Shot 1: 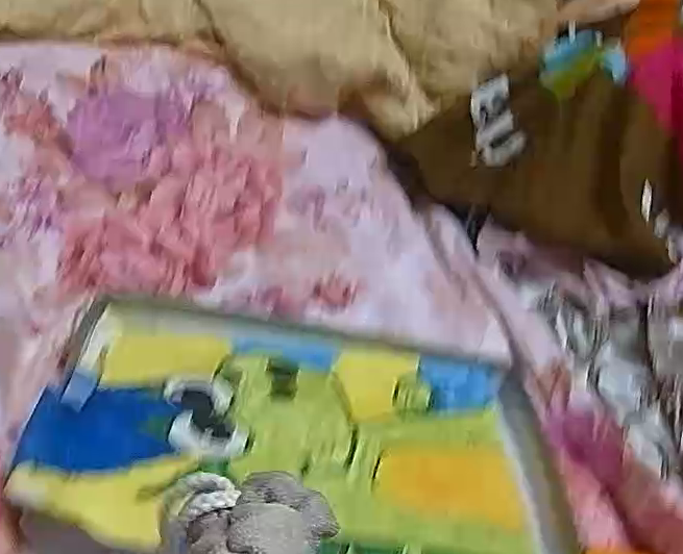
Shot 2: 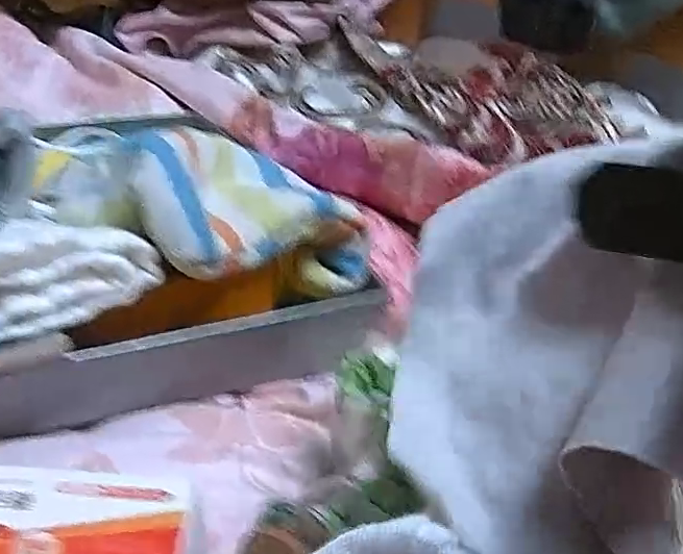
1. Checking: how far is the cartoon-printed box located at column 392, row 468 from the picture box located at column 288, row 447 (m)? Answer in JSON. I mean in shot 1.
{"estimate_m": 0.079}
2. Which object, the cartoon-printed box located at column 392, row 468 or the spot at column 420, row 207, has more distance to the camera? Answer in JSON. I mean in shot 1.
{"estimate": "spot at column 420, row 207"}
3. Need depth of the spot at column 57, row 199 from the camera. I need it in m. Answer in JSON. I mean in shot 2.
{"estimate_m": 0.294}
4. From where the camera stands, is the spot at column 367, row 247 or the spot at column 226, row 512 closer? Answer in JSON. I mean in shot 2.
{"estimate": "spot at column 226, row 512"}
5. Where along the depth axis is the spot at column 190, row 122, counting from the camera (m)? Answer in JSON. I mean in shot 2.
{"estimate_m": 0.501}
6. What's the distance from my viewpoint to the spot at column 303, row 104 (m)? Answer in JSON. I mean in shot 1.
{"estimate_m": 0.850}
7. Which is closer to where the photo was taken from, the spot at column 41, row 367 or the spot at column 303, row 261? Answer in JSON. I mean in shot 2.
{"estimate": "spot at column 41, row 367"}
